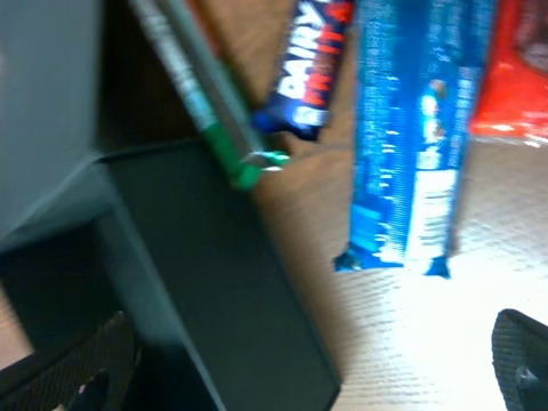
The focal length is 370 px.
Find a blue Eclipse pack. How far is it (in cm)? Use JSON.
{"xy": [426, 35], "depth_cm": 12.0}
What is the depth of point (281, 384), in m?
0.20
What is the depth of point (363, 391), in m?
0.23
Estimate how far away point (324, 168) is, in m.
0.20
